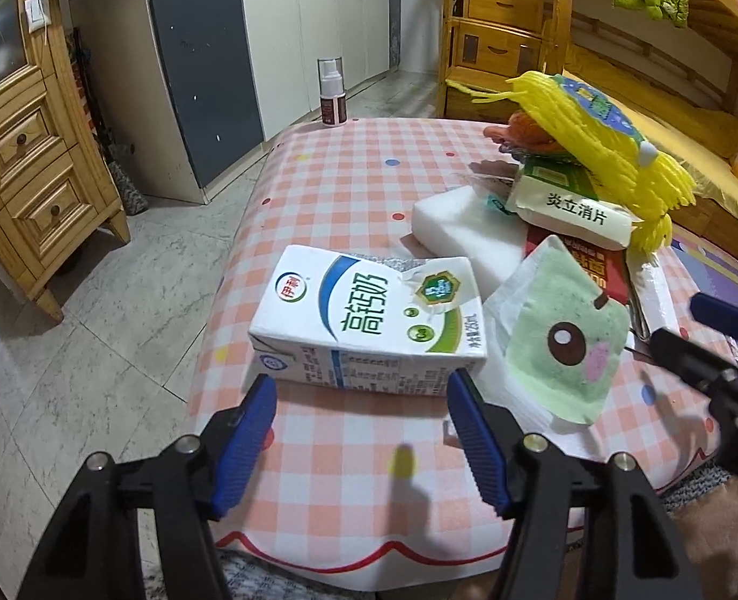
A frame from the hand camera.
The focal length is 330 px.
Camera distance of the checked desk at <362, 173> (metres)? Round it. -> 0.31 meters.
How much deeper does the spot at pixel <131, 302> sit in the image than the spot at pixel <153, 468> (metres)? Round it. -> 0.70 meters.
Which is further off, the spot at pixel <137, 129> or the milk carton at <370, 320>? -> The spot at pixel <137, 129>.
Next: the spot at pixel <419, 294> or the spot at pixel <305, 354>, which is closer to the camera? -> The spot at pixel <305, 354>.
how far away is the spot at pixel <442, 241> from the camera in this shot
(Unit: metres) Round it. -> 0.21 meters.
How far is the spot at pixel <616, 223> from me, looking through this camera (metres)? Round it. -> 0.16 meters.
